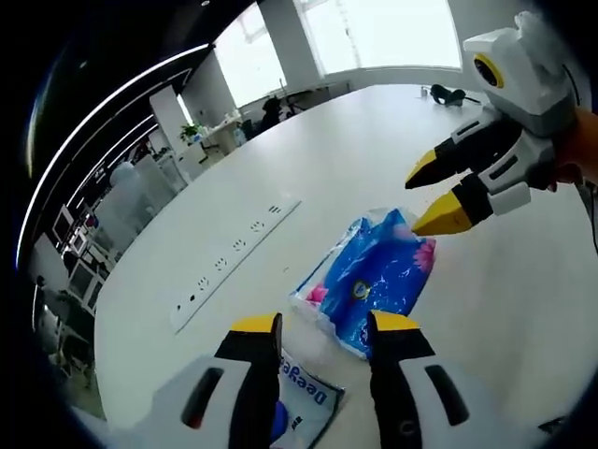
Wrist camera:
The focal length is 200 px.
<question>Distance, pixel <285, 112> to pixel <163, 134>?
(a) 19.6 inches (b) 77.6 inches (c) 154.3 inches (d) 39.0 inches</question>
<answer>c</answer>
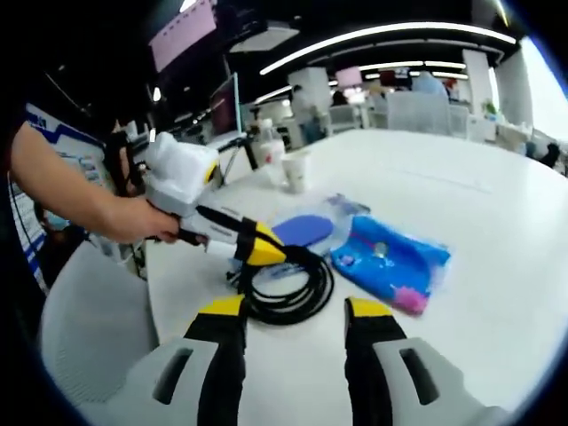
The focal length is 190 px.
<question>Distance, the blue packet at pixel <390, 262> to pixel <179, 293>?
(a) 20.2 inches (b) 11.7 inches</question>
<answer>b</answer>
